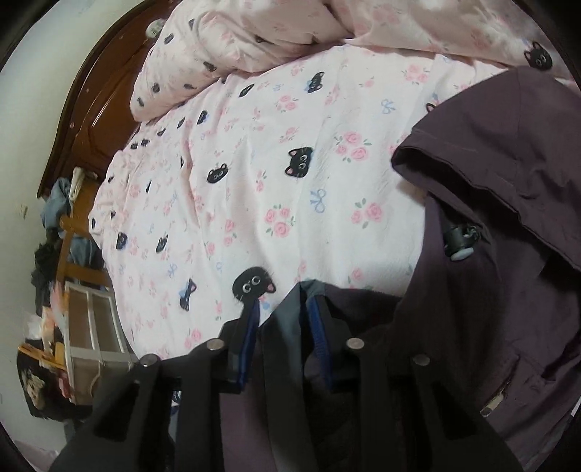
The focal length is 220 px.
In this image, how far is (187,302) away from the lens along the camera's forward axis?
0.657 feet

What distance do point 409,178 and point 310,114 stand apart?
0.142 m

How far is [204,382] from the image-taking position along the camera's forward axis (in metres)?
0.059

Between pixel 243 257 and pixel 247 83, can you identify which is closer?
pixel 243 257

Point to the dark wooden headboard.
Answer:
[97, 105]

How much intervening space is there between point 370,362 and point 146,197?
0.446 meters

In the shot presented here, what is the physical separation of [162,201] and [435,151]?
1.208 feet

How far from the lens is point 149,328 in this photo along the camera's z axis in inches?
9.08

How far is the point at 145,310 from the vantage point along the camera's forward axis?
0.249m

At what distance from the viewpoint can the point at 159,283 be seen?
247mm

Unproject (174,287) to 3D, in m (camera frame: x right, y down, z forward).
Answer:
(-0.123, 0.048, 0.225)

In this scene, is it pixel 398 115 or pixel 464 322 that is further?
pixel 398 115

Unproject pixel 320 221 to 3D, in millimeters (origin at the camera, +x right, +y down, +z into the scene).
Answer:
(25, -16, 155)

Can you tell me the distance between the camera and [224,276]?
0.581ft

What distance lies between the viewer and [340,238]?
14.2cm

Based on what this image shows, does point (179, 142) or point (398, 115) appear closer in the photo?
point (398, 115)

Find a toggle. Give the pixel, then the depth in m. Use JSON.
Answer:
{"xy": [459, 239], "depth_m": 0.080}

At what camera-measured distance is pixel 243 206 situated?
0.203 meters
